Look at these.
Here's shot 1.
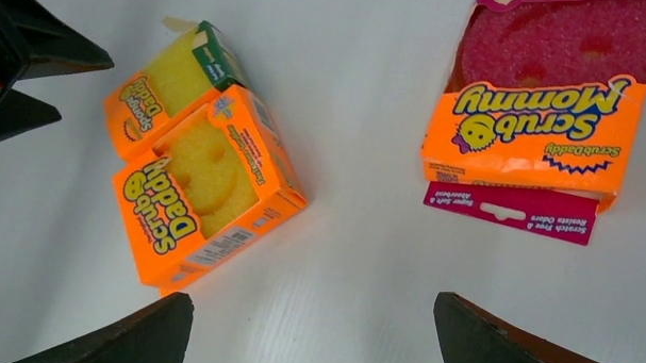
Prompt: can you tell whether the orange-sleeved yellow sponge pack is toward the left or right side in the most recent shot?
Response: left

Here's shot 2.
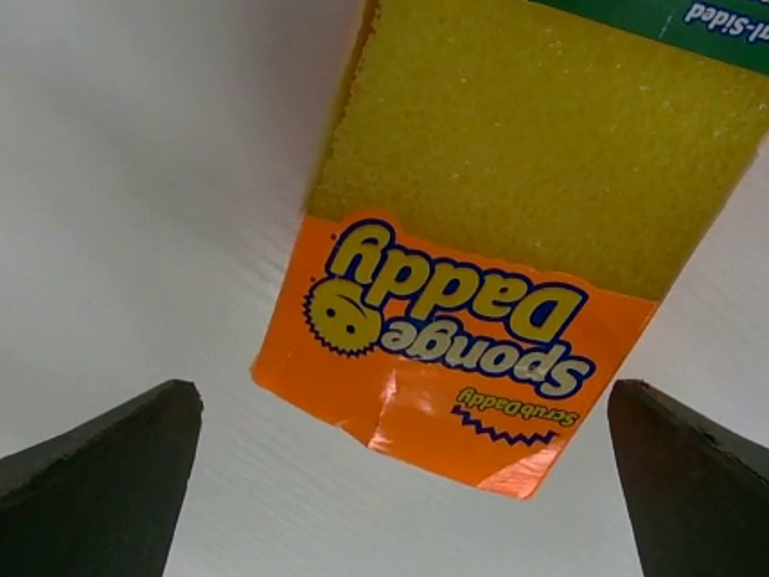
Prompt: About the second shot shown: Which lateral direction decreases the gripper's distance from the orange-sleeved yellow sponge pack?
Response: right

